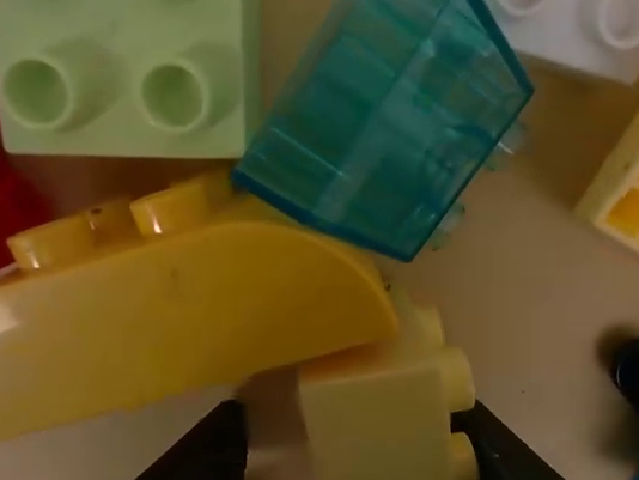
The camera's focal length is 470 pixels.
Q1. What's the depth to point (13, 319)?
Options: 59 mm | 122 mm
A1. 59 mm

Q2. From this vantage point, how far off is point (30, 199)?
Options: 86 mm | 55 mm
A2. 86 mm

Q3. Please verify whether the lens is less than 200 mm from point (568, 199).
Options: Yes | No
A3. Yes

